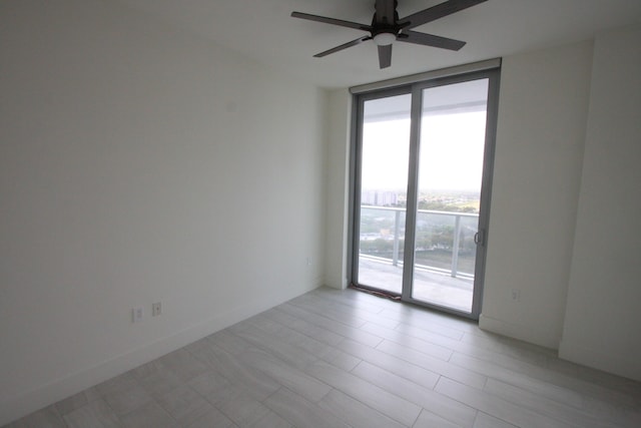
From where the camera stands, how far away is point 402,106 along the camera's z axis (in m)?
3.75

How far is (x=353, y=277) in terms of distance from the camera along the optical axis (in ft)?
13.6

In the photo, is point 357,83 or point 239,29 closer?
point 239,29

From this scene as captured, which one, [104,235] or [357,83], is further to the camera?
[357,83]

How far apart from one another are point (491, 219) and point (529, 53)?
4.89 feet

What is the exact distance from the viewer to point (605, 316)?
2322 millimetres

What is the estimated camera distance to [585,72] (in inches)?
93.3

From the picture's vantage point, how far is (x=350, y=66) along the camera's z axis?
2957mm

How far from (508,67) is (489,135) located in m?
0.61

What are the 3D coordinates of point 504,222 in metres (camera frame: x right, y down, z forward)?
(1.75, 0.08, 2.81)

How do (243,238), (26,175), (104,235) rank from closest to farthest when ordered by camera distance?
(26,175)
(104,235)
(243,238)

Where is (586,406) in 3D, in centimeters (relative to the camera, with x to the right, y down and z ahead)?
(177, 128, 195)

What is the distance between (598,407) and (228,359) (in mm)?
2618

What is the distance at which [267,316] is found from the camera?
315 cm

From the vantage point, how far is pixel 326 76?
3.30m

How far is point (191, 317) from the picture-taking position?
2.61 meters

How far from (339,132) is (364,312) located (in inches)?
88.6

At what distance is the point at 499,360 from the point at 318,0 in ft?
10.0

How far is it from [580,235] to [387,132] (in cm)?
220

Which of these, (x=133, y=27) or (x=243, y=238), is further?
(x=243, y=238)

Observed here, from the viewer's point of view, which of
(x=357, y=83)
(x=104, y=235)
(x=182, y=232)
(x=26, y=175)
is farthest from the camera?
(x=357, y=83)

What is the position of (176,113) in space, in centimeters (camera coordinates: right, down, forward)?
(-115, -80, 236)

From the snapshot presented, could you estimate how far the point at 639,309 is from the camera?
7.22 feet
